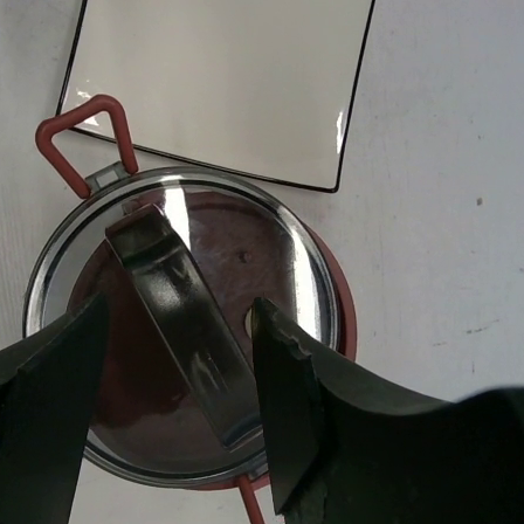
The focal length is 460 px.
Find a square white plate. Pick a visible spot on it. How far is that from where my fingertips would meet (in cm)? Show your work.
Where the fingertips would meet: at (178, 308), depth ≈ 14.9 cm
Square white plate: at (229, 68), depth ≈ 35.2 cm
Ahead = object depth - fingertip depth = 35.2 - 14.9 = 20.3 cm
Right of the fingertips ≈ 3.1 cm
Down from the fingertips ≈ -16.2 cm
Straight-line distance = sqrt(ahead^2 + right^2 + down^2) = sqrt(20.3^2 + 3.1^2 + (-16.2)^2) = 26.2 cm
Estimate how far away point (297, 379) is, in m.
0.08
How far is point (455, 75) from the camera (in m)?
0.39
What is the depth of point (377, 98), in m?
0.38
